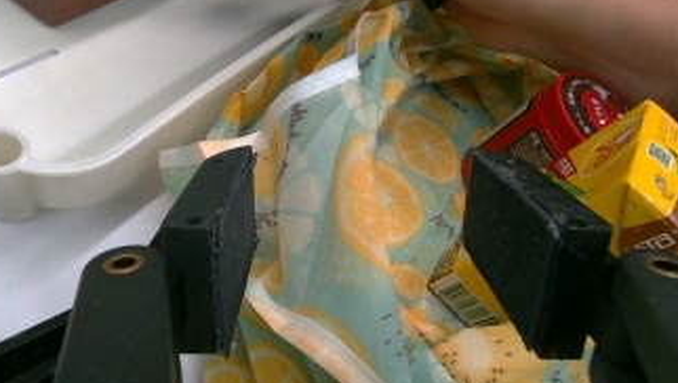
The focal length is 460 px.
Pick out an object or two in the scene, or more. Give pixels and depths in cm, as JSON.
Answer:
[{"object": "printed cloth", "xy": [365, 167], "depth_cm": 13.5}]

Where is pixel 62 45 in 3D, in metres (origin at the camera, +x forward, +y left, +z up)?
(0.198, 0.126, 0.066)

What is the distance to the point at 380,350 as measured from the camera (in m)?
0.113

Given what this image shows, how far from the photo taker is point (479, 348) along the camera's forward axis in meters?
0.144

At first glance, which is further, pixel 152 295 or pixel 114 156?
pixel 114 156

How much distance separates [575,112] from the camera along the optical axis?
0.737ft

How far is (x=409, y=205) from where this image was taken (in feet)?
0.814

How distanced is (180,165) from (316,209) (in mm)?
60

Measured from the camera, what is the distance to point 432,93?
1.000 ft

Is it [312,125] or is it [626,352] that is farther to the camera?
[312,125]

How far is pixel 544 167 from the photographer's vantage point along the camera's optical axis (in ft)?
0.766

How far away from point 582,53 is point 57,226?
25.4cm

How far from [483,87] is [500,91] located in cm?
1.2

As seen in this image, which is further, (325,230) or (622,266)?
(325,230)

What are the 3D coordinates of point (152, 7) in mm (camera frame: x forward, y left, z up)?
(232, 98, 97)

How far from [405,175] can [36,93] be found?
182 millimetres

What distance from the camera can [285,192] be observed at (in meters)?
0.142

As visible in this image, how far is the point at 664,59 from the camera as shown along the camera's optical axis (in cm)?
22.7
